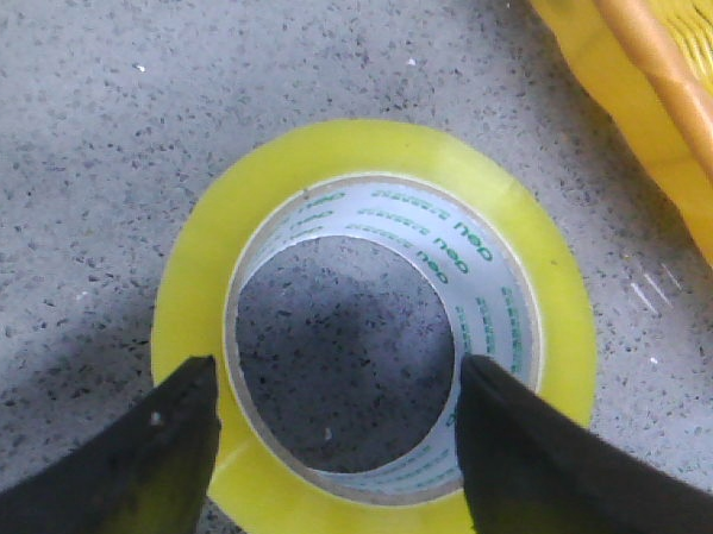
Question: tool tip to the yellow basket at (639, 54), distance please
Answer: Around 5.5 in

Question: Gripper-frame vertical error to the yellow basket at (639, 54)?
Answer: Up: 2.7 in

